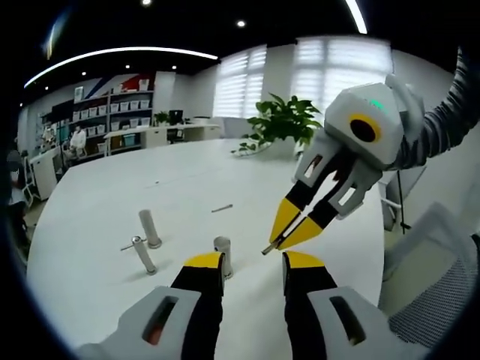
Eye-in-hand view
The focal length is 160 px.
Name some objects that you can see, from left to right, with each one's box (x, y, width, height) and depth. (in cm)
1. white desk: [104, 124, 116, 32]; 221.7 cm
2. white storage bin: [130, 100, 10, 10]; 327.5 cm
3. white storage bin: [130, 118, 10, 10]; 345.3 cm
4. metal cylinder: [131, 236, 26, 38]; 14.8 cm
5. metal cylinder: [139, 209, 23, 39]; 20.9 cm
6. white storage bin: [140, 100, 10, 10]; 353.1 cm
7. white storage bin: [140, 117, 11, 9]; 370.1 cm
8. white window blind: [213, 46, 53, 72]; 321.4 cm
9. metal cylinder: [214, 236, 19, 43]; 18.0 cm
10. green potted plant: [231, 94, 89, 62]; 77.7 cm

